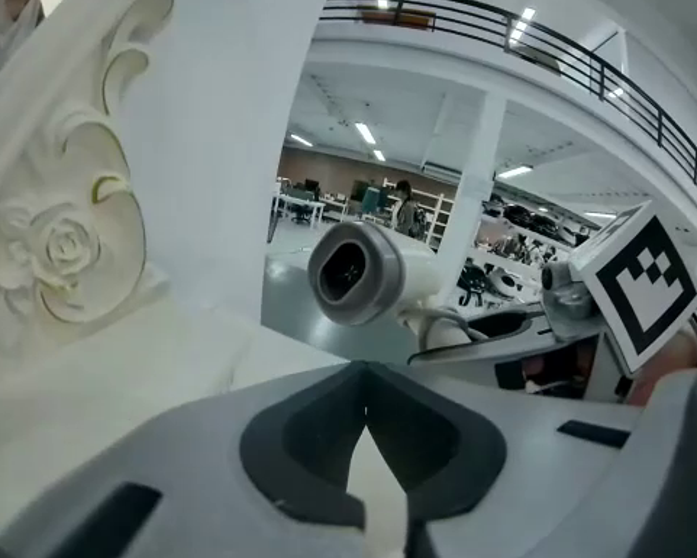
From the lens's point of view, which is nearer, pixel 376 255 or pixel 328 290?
pixel 376 255

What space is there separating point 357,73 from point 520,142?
2714mm

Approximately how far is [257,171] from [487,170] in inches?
84.57

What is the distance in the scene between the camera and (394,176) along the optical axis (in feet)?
15.711

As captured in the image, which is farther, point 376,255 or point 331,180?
point 331,180

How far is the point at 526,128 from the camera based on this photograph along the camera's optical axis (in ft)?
6.474

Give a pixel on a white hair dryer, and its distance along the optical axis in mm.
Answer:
(365, 274), 126 mm

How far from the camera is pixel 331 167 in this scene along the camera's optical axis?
193.02 inches

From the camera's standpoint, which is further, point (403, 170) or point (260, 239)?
point (403, 170)

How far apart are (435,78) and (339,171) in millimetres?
3542

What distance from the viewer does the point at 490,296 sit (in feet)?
7.393

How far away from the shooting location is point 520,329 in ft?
0.385

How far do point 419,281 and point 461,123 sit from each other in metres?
3.619

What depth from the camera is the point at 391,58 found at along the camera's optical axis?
154.1 centimetres

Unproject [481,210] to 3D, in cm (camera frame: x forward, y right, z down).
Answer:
(187.4, 132.2, -65.8)

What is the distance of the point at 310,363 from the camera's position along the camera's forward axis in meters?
0.341

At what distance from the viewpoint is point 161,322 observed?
0.238 m

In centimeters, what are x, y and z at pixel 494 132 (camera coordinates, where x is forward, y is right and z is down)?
(154.6, 139.3, -137.3)
